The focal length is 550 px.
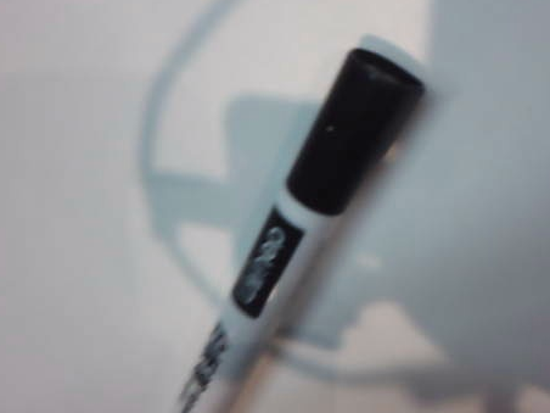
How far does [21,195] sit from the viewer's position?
0.162 metres

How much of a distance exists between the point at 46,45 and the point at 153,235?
0.052 m

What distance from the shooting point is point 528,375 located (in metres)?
0.125

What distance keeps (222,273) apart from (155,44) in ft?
0.191

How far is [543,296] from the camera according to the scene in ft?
0.382

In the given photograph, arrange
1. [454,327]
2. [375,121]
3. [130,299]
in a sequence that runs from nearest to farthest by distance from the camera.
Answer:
1. [375,121]
2. [454,327]
3. [130,299]

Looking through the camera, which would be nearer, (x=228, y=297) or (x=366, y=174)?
(x=366, y=174)

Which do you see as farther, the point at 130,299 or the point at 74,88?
the point at 130,299

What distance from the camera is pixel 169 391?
172 millimetres

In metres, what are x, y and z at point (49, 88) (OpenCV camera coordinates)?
(-0.056, -0.029, 0.145)

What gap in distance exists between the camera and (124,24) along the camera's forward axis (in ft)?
0.427

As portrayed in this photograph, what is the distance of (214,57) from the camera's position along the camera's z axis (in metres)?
0.125

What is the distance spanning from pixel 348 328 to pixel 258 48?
0.071 metres

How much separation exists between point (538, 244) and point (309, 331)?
61 millimetres

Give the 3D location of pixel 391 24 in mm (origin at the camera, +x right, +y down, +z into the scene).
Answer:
(23, -35, 108)

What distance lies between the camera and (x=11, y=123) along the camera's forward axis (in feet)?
0.503

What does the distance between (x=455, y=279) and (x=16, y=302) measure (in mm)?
136

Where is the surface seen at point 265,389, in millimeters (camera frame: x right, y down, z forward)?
(-3, 52, 157)

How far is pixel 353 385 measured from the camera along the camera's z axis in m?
0.145

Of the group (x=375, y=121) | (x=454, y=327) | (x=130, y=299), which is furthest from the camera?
(x=130, y=299)

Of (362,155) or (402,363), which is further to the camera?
(402,363)

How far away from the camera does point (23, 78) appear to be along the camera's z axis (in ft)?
0.480
